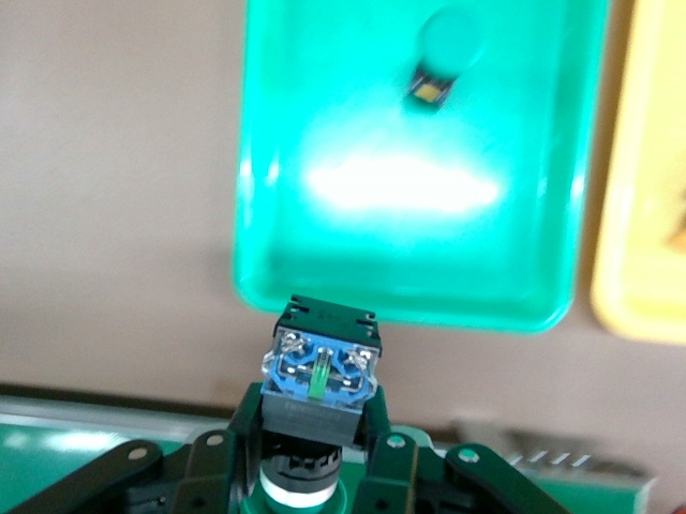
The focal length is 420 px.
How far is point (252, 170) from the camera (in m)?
0.31
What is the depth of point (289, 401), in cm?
13.2
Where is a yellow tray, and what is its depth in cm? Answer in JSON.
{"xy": [639, 278], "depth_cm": 32.0}
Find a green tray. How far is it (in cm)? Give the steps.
Pixel: (389, 203)
Edge pixels: (242, 147), (586, 167)
Span in the image = sqrt((586 - 242)^2 + (167 - 147)^2) = 345 px
Actual span ≈ 24.9 cm
Distance from the camera = focal length * actual span / span in the image = 420 * 24.9 / 345 = 30.3 cm
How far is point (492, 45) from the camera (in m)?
0.31
